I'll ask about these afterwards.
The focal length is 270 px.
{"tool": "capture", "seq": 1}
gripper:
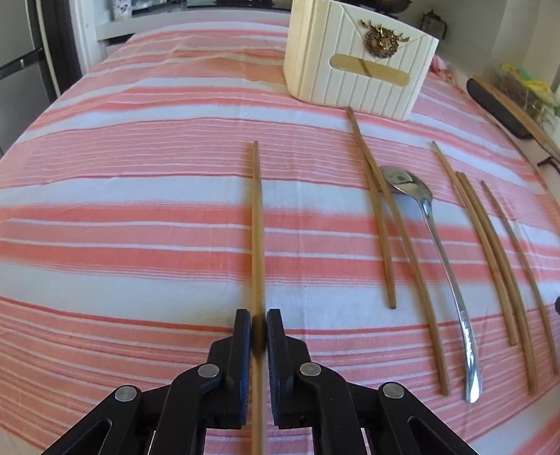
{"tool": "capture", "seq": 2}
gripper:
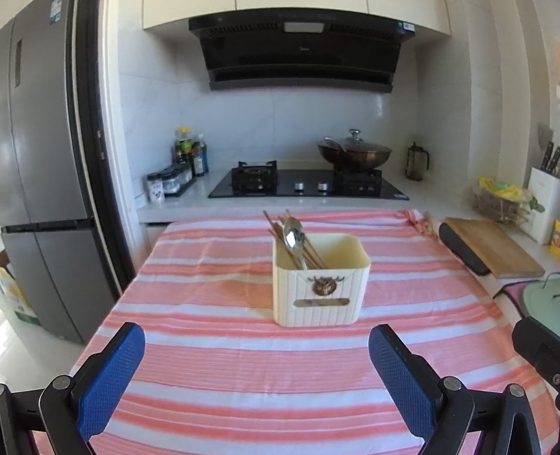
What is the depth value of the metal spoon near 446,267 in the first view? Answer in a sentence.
From where the picture was taken, the metal spoon near 446,267 in the first view is about 16.1 centimeters away.
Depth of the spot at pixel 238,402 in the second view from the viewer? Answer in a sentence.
The spot at pixel 238,402 in the second view sits 31.1 centimeters from the camera.
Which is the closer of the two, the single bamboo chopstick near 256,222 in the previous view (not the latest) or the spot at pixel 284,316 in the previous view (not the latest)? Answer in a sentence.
Checking the single bamboo chopstick near 256,222 in the previous view (not the latest) against the spot at pixel 284,316 in the previous view (not the latest), the one with less depth is the spot at pixel 284,316 in the previous view (not the latest).
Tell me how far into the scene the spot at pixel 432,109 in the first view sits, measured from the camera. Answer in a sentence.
The spot at pixel 432,109 in the first view is at a depth of 35.8 centimeters.
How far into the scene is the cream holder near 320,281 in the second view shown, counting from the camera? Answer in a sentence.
The camera is separated from the cream holder near 320,281 in the second view shown by 40.7 centimeters.
